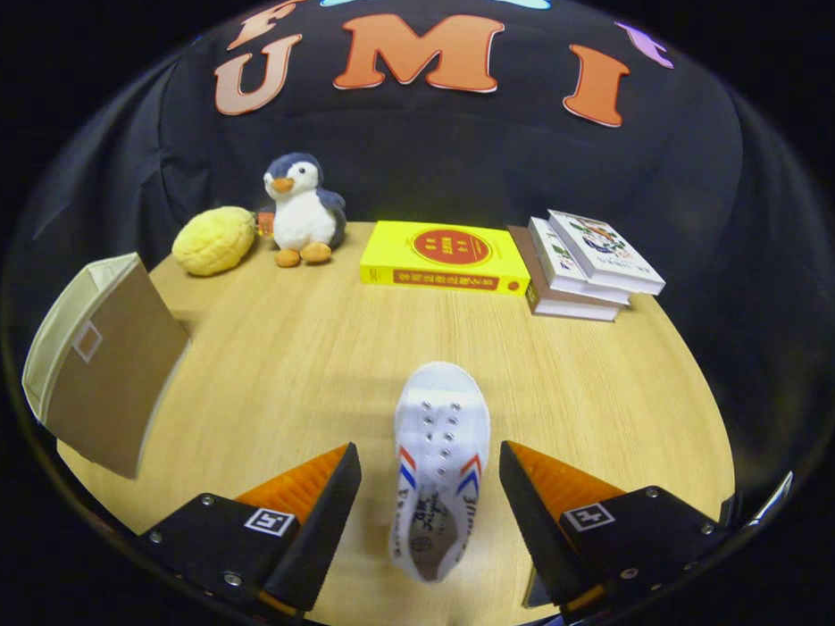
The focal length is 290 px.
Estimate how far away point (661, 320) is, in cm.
42.3
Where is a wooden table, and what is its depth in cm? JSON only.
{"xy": [292, 354], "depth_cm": 32.4}
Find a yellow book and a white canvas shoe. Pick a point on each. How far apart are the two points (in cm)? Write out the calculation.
Yellow book: at (446, 256), depth ~ 43.1 cm
White canvas shoe: at (438, 462), depth ~ 20.6 cm
Offset across the image ~ 24.5 cm
Depth offset = 43.1 - 20.6 = 22.5 cm
Total distance = sqrt(offset across the image**2 + depth offset**2) = sqrt(24.5**2 + 22.5**2) = 33.3 cm
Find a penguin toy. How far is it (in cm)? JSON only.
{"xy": [303, 212], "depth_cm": 41.4}
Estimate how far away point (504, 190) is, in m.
0.568
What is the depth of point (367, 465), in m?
0.238
